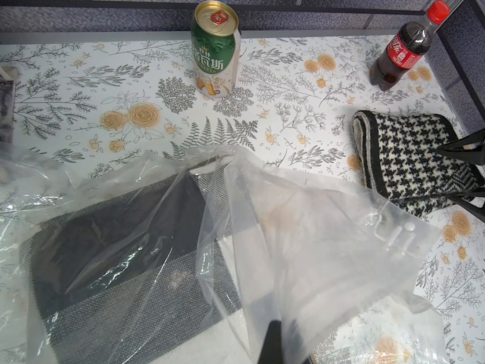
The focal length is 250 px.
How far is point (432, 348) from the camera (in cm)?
38.3
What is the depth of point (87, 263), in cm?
26.0
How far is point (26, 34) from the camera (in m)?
0.356
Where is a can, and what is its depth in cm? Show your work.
Pixel: (215, 36)
Edges: (193, 49), (239, 49)
Apparent size = 239 - 193 = 46 px
Physical size ≈ 6.0 cm
Depth = focal length · physical size / apparent size = 250 · 6.0 / 46 = 32.6 cm
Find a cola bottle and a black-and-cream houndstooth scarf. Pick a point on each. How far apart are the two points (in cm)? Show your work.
Cola bottle: pixel (411, 42), depth ≈ 43.1 cm
Black-and-cream houndstooth scarf: pixel (408, 172), depth ≈ 41.8 cm
Gap in the image plane ≈ 21.3 cm
Depth gap = 43.1 - 41.8 = 1.3 cm
Total distance = √(gap in the image plane² + depth gap²) = √(21.3² + 1.3²) = 21.3 cm
